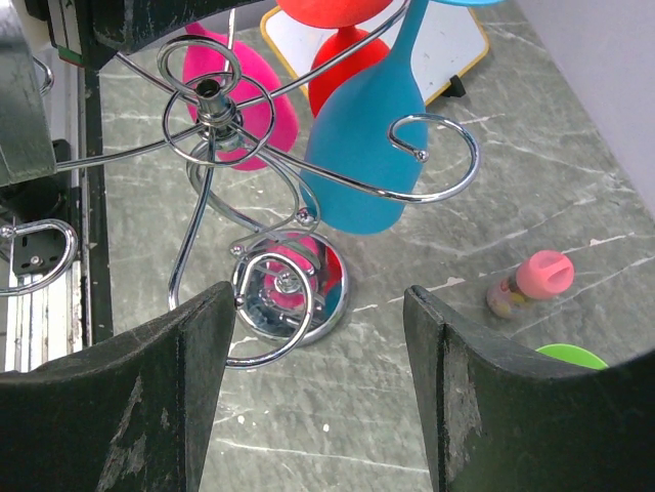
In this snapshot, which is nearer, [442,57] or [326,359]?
[326,359]

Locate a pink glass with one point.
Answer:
(278,125)

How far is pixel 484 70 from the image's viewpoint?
0.62 m

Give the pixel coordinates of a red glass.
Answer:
[348,62]

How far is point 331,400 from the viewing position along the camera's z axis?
0.45m

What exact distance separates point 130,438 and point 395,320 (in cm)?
42.9

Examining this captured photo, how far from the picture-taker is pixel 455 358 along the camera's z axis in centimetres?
9.2

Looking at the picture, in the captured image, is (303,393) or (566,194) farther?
(566,194)

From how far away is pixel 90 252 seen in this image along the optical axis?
1.722ft

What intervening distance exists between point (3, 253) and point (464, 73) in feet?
2.28

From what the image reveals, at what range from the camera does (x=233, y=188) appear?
0.55 m

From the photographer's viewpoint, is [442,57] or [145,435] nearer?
[145,435]

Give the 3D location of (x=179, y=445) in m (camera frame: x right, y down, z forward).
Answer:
(-0.036, 0.047, 0.092)

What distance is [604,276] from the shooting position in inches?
19.50

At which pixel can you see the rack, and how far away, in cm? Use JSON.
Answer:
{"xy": [211, 97], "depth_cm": 18.0}

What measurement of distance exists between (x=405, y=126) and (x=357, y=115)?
0.03 meters

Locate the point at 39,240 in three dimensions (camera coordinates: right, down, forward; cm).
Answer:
(-38.1, -0.3, 51.3)

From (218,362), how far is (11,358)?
19.68 inches

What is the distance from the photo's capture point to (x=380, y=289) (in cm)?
49.5

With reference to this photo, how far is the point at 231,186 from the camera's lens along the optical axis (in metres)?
0.55
